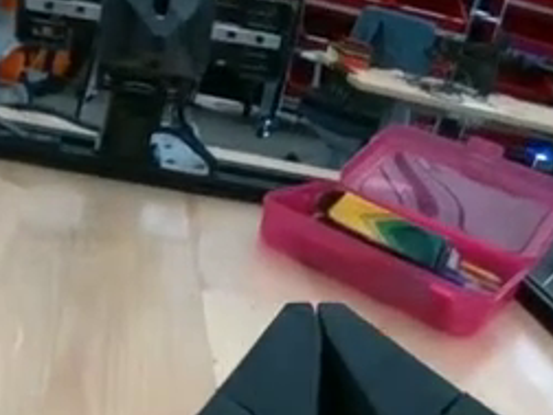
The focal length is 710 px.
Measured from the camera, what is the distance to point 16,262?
48.3 cm

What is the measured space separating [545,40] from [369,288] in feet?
14.123

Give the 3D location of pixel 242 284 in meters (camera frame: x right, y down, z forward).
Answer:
(-0.027, 0.059, 0.542)

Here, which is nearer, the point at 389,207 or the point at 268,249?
the point at 268,249

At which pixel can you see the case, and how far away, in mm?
[426,244], 597 mm

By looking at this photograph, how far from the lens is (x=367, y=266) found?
0.575 metres

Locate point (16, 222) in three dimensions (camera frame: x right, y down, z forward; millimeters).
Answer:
(-201, 12, 539)

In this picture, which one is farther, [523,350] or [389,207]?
[389,207]

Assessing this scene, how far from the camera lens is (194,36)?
1.492ft

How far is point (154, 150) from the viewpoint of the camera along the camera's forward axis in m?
0.705

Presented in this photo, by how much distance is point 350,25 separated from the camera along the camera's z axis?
4.326m

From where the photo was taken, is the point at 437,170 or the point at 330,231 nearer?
the point at 330,231

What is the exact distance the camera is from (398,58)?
130.60 inches

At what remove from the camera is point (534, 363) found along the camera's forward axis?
1.785 feet

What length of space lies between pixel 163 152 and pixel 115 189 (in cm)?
7.7

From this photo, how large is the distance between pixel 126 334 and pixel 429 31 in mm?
3072

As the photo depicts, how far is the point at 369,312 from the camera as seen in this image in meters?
0.553

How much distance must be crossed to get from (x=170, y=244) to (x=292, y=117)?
10.244ft
